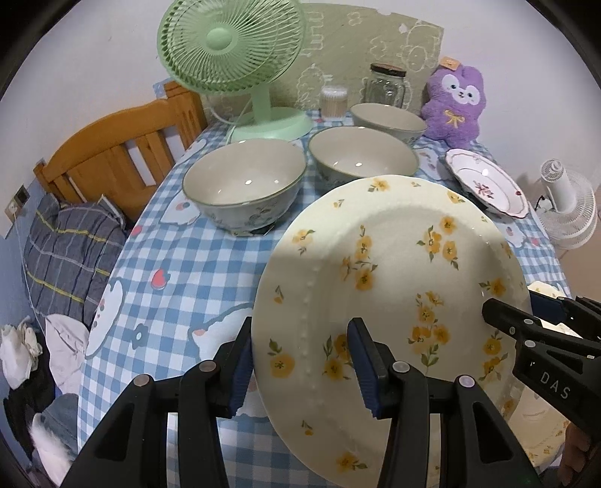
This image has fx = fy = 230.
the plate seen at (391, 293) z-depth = 142 millimetres
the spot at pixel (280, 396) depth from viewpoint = 91 millimetres
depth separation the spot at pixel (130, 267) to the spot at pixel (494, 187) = 69 millimetres
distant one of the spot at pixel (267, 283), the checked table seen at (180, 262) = the checked table seen at (180, 262)
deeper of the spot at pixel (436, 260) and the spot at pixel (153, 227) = the spot at pixel (153, 227)
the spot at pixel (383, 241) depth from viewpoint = 143 millimetres
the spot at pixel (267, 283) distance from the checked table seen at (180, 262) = 171 millimetres
